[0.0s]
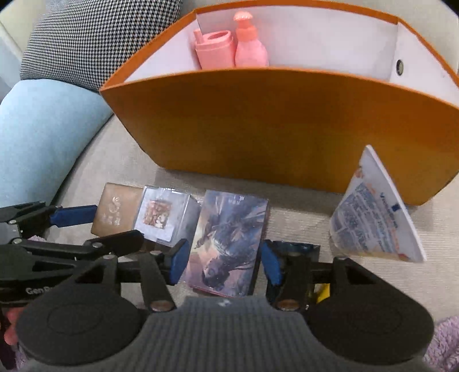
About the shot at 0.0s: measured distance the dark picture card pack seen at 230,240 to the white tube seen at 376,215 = 0.11 meters
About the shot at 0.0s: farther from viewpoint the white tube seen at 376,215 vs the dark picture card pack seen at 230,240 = The dark picture card pack
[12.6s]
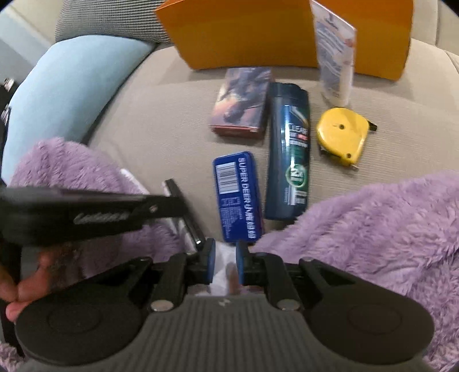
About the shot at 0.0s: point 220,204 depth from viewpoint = 0.18 meters
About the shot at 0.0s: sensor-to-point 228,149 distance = 0.16 meters
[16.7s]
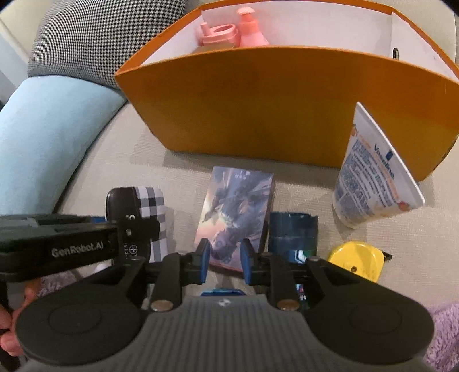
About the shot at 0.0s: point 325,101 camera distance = 0.09 meters
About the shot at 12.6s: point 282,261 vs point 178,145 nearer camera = Point 282,261
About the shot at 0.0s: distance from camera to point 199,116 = 0.13 meters
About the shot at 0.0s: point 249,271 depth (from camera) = 0.16 meters
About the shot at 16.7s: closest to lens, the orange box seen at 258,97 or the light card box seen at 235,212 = The orange box
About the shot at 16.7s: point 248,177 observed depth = 0.18 meters
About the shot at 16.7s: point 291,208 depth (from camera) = 0.19 meters
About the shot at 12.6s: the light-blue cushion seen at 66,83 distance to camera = 0.25 meters
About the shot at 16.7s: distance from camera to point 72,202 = 0.27 meters
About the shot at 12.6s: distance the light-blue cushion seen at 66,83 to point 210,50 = 0.27 meters
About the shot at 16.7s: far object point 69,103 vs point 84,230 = Point 69,103
